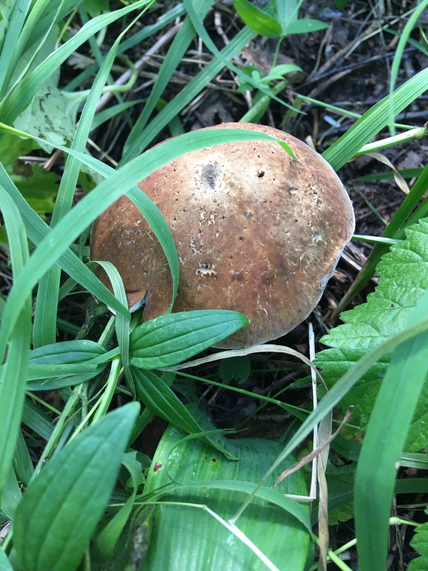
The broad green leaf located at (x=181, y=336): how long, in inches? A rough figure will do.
2 in
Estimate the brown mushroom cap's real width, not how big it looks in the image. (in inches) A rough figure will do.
5 in
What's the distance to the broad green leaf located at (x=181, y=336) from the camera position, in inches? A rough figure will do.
7 in
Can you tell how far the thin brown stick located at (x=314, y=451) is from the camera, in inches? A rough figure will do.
7 in
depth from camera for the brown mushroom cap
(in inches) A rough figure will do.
8 in
